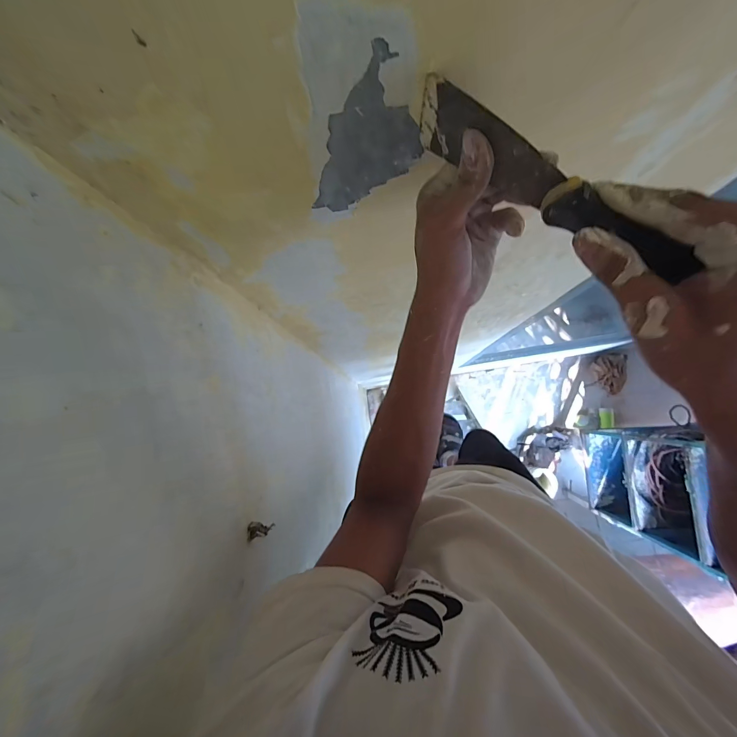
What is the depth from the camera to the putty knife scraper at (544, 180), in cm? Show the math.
Edges: (422, 102), (684, 281)
Real span across the line of sight ≈ 17.8 cm
Span in the image = √((684 − 422)² + (281 − 102)²) = 317 px
Focal length ≈ 340 px
Distance from the camera = focal length × real span ÷ span in the image = 340 × 17.8 ÷ 317 = 19.1 cm
